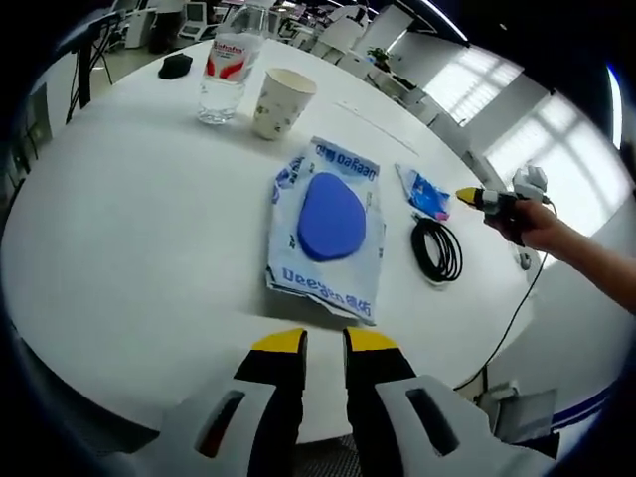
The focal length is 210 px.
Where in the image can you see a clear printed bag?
(328, 231)

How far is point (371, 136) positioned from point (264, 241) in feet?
1.182

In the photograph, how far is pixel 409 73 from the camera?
374.5 centimetres

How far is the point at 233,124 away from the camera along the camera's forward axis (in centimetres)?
22.3

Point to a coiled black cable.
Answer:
[437,248]

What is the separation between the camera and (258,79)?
0.323 meters

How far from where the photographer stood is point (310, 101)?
14.28 inches

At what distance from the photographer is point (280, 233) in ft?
0.573

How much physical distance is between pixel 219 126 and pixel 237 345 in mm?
239

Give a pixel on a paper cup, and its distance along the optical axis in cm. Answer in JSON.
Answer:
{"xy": [282, 102], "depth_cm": 19.0}

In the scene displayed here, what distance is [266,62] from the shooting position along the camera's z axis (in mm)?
401

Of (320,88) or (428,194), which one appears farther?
(320,88)

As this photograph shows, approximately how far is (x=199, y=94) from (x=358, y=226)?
0.304 m

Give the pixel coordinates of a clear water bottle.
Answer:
(230, 70)

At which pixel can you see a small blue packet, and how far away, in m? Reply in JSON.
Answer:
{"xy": [427, 193], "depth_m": 0.388}

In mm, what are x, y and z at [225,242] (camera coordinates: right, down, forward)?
(-80, 5, 155)

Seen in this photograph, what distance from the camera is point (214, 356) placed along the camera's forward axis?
0.364 ft

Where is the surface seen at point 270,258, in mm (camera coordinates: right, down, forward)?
(-40, 16, 150)

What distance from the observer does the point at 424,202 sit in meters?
0.375

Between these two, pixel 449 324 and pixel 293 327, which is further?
pixel 449 324

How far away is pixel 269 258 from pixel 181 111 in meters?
0.236

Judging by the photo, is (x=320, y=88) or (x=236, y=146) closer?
(x=236, y=146)
